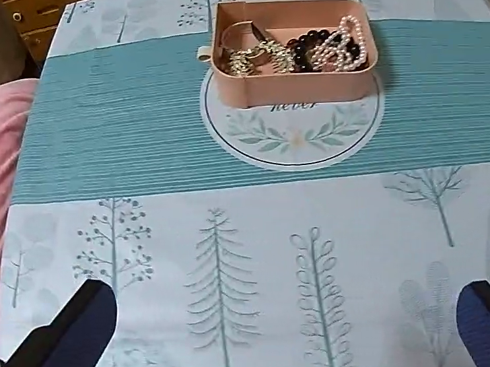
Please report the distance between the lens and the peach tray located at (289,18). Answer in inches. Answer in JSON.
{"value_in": 19.0}

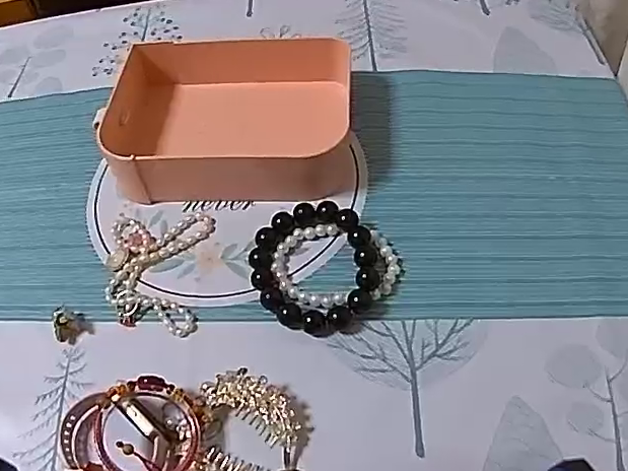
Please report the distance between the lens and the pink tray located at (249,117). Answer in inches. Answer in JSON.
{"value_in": 18.6}

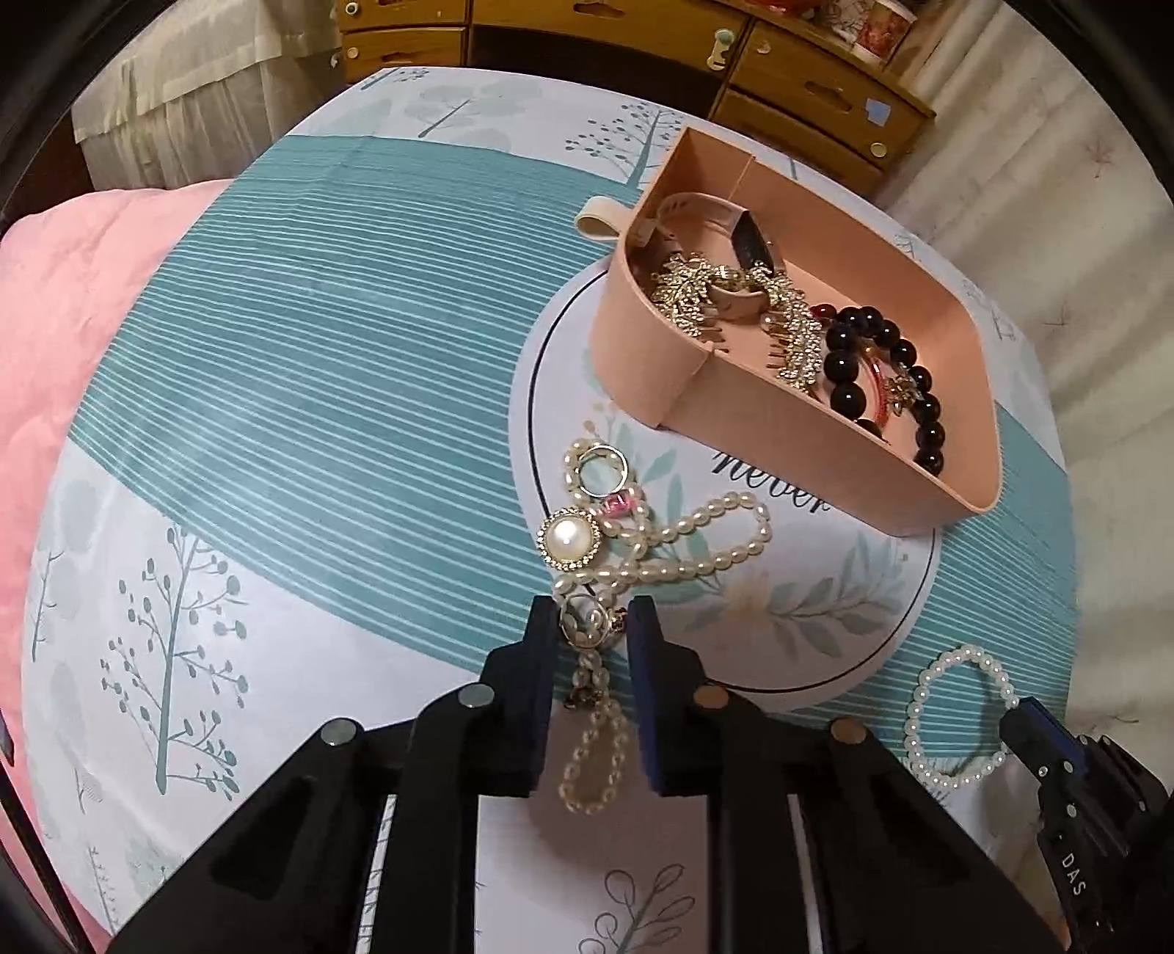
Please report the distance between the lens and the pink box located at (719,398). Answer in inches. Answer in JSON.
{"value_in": 5.0}

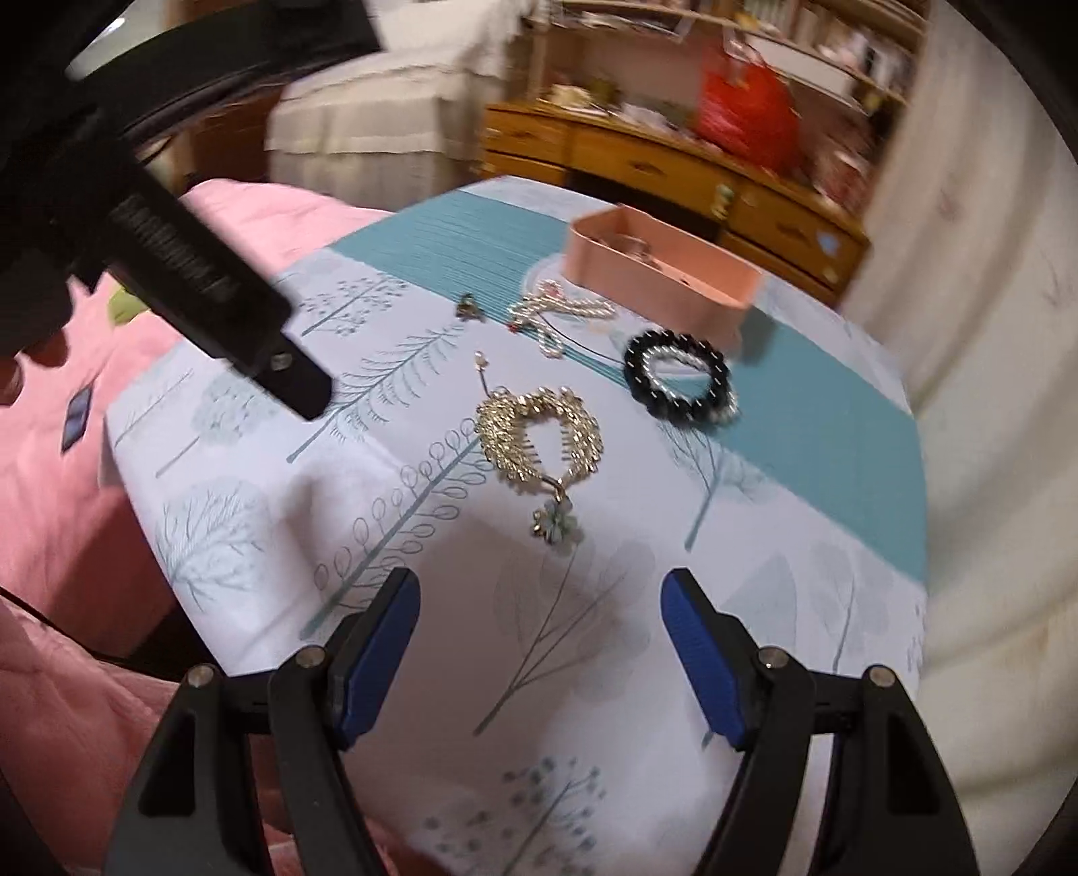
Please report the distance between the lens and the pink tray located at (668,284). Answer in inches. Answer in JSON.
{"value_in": 11.6}

